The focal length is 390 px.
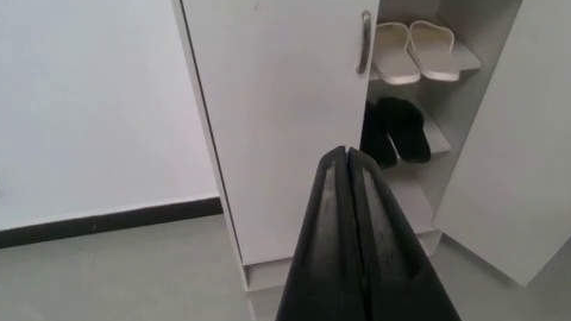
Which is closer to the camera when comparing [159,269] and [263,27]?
[263,27]

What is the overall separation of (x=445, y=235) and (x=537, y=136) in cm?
57.6

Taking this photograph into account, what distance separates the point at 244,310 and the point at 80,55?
73.0cm

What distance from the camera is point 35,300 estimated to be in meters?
1.094

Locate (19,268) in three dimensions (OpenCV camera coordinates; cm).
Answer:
(-76.9, 31.4, 116.2)

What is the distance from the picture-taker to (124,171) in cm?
108.8

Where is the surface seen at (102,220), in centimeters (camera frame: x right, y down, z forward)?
(-54.6, 18.1, 119.6)

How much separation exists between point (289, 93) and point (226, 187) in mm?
223

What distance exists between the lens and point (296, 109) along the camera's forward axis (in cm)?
64.1

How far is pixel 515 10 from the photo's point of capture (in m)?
0.632

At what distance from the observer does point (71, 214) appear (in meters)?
1.167

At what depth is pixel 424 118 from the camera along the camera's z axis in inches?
39.20

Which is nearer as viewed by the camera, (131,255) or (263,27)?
(263,27)

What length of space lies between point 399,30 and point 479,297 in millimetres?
784

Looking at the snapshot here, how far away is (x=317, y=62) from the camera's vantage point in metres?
0.584

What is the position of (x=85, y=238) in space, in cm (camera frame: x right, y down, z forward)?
(-61.1, 24.0, 122.0)

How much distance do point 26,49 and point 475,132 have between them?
3.044 ft

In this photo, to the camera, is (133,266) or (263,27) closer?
(263,27)

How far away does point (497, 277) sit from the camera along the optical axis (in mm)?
1083

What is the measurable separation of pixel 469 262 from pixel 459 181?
390 mm

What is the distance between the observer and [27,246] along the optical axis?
1.210 metres

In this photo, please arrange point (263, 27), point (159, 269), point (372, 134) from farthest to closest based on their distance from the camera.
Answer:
1. point (159, 269)
2. point (372, 134)
3. point (263, 27)

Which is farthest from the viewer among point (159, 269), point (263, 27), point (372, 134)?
point (159, 269)
